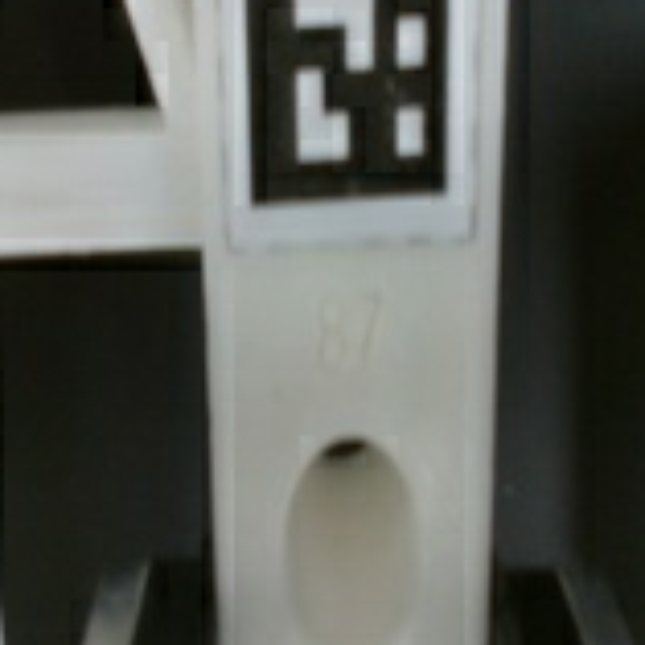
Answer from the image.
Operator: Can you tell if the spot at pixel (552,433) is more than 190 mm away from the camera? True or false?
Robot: False
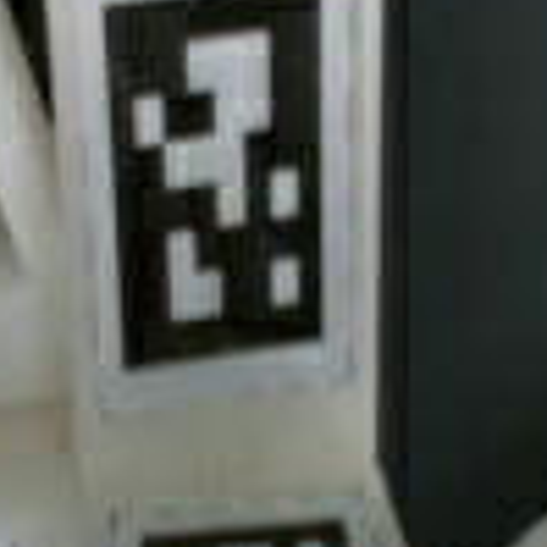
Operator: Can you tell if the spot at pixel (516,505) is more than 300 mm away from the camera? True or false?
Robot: False
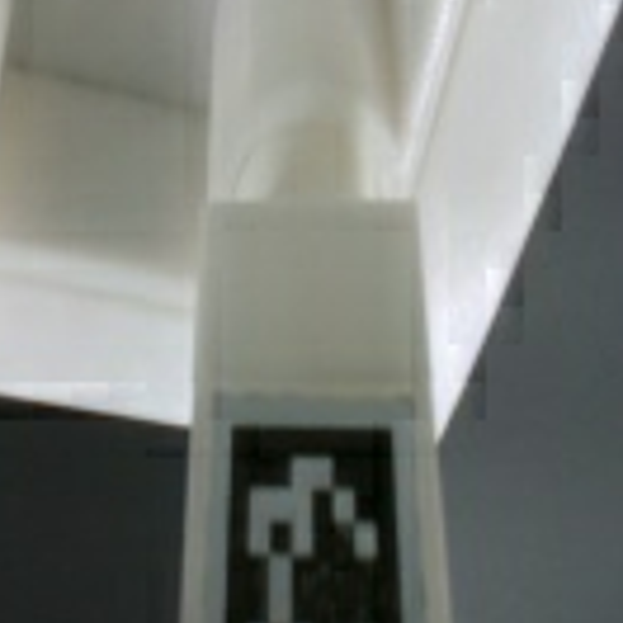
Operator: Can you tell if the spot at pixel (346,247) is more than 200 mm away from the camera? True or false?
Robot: False
